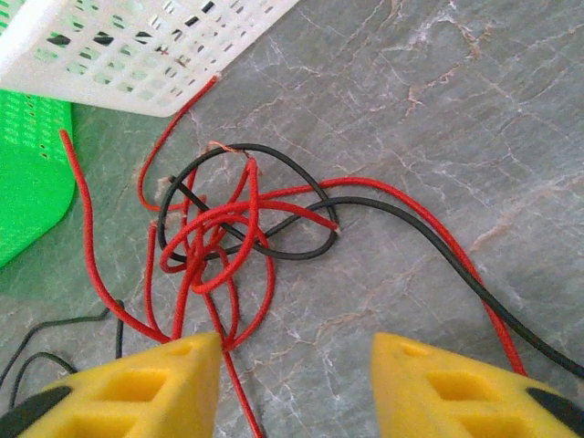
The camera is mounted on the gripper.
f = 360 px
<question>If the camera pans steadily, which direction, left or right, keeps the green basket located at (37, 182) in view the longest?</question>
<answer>Left.</answer>
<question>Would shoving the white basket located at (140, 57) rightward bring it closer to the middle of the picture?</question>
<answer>Yes.</answer>
